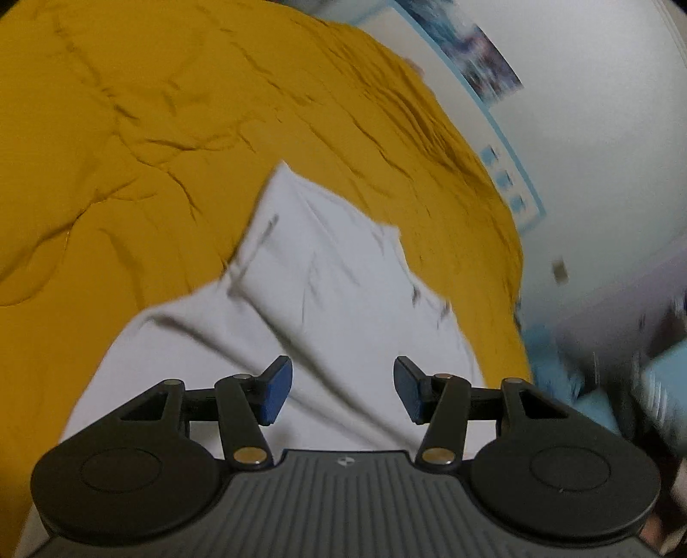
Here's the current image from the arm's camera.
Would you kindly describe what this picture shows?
A black two-fingered gripper is held over a crumpled white cloth on yellow fabric, with a pale wall and blurry items in the background.

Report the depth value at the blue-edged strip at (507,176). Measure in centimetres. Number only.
172.3

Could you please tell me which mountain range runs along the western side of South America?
The Andes

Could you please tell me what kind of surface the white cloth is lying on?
It is lying on a wrinkled, mustard-yellow fabric surface.

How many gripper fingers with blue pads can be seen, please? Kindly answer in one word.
Two

